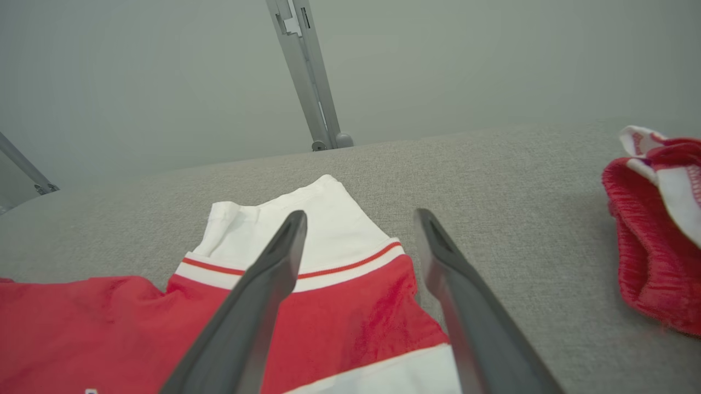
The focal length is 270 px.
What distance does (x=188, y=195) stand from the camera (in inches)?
12.27

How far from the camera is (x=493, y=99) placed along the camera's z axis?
552 mm

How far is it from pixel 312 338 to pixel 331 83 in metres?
0.543

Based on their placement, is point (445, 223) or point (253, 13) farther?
point (253, 13)

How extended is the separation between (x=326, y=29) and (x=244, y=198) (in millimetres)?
408

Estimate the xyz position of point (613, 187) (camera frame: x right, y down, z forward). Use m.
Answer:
(0.153, -0.006, 0.153)

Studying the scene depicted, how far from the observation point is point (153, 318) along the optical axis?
0.543 feet

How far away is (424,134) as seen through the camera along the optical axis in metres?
0.626

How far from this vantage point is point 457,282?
73 mm

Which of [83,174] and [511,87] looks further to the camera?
[83,174]

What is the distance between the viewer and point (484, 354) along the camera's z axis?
2.25 inches

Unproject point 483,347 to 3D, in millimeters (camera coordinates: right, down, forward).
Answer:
(29, 33, 58)

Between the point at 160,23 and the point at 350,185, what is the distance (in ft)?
1.887

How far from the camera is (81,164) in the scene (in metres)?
0.812

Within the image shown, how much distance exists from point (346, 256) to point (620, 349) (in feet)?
0.482

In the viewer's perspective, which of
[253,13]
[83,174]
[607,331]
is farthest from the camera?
[83,174]

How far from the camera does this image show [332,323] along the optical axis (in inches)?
5.95

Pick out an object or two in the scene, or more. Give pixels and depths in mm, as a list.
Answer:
- grey metal post (300, 70): 566 mm
